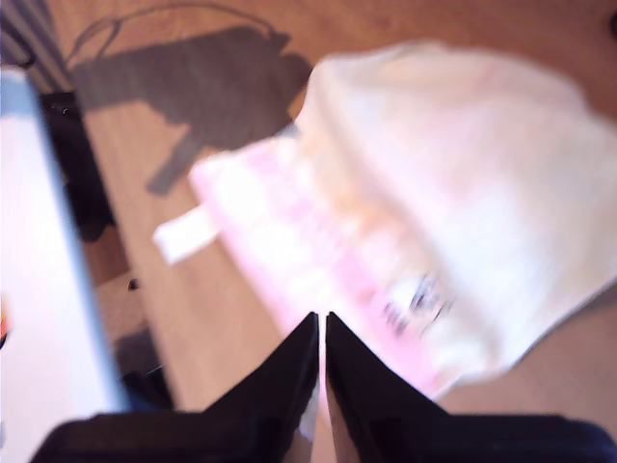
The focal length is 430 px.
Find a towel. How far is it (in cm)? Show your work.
Location: (434, 193)
Opposite edges: (295, 131), (589, 299)
Span in pixels = √((589 - 295)² + (299 - 131)²) = 339 px
Real span ≈ 22.7 cm
Depth = focal length × real span / span in pixels = 430 × 22.7 / 339 = 28.8 cm
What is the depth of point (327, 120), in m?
0.312
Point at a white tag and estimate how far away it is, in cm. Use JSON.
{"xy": [188, 232], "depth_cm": 30.4}
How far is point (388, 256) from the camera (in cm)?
27.7
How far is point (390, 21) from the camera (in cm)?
39.9
